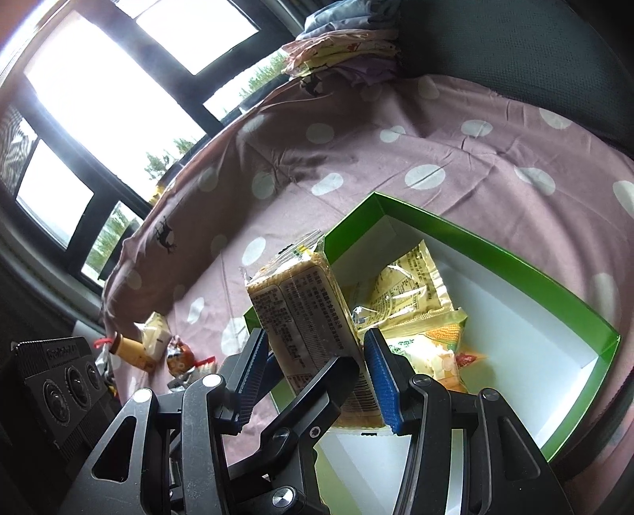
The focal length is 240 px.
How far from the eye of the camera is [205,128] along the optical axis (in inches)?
39.43

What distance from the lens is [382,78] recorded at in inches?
18.25

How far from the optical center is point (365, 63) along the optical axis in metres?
0.447

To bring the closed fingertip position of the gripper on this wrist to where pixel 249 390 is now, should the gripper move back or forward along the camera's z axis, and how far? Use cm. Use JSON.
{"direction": "back", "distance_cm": 4.7}

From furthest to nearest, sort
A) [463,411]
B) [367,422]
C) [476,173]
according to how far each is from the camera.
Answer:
[476,173] > [367,422] > [463,411]

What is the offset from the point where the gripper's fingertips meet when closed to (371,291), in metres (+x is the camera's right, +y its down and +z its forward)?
(0.057, -0.015, 0.118)

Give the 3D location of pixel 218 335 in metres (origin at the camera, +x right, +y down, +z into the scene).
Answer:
(-0.172, 0.115, 0.401)

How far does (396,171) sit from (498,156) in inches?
7.00

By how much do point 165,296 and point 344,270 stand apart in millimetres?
619

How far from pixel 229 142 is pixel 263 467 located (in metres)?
0.682

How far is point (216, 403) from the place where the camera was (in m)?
0.069

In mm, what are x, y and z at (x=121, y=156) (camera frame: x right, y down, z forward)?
(-1048, -617, 898)

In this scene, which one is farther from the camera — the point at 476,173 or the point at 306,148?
the point at 306,148

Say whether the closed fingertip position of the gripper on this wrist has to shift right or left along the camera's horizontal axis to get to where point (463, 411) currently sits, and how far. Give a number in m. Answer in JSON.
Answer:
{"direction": "right", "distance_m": 0.049}

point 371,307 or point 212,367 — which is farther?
point 212,367

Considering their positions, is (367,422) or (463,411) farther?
(367,422)

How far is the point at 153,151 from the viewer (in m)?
1.002

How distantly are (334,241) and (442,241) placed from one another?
11.3cm

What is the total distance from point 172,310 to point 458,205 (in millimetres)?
696

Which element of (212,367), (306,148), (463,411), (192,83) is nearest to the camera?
(463,411)

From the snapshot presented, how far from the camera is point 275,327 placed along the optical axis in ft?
0.410

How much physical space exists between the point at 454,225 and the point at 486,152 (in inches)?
9.41

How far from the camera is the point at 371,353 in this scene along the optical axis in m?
0.102

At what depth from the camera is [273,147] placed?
0.536m

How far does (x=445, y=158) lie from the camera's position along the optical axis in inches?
12.81

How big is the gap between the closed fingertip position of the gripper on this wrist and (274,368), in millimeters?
38

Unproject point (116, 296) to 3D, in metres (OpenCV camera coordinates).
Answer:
(-0.672, 0.086, 0.622)
